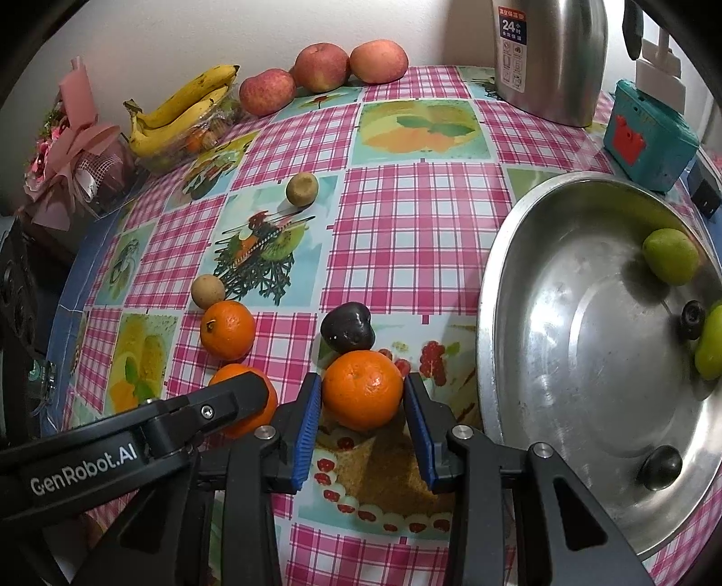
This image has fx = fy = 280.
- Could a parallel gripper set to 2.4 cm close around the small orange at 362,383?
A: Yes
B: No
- B
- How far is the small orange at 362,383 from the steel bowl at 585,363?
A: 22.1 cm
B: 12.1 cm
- B
